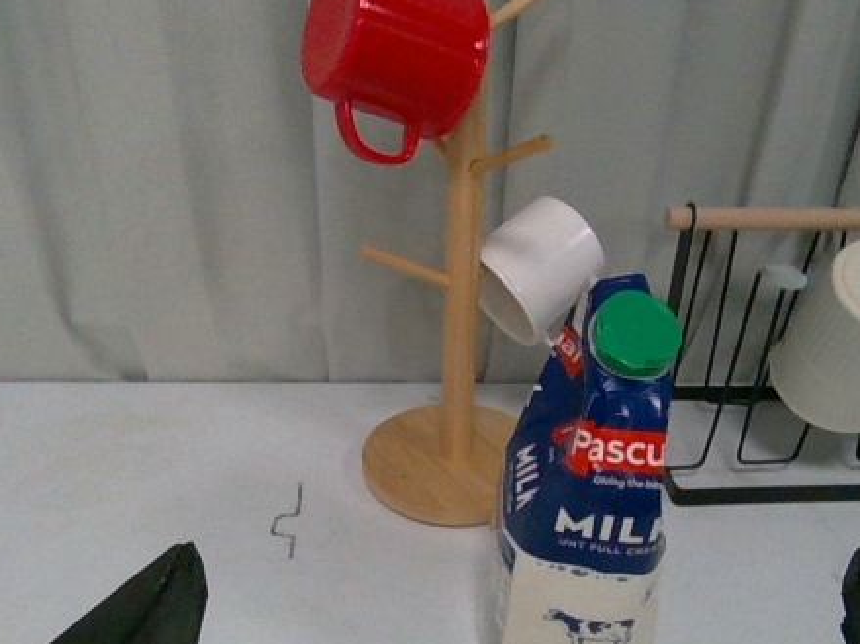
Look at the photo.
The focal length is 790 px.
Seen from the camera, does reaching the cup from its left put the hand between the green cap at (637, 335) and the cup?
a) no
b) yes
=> a
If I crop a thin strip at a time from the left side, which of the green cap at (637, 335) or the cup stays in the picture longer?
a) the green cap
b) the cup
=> a
